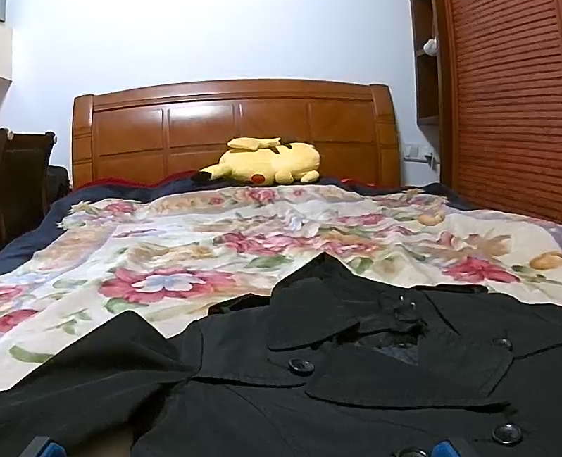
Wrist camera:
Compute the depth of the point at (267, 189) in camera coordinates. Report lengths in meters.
1.556 m
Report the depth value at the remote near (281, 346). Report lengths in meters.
no remote in view
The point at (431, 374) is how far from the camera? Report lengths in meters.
0.346 m
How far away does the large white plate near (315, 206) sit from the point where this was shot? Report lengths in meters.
large white plate not visible
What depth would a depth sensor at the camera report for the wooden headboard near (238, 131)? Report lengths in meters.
1.808 m
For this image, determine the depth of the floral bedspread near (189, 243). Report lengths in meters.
0.908 m
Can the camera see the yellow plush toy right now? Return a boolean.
true
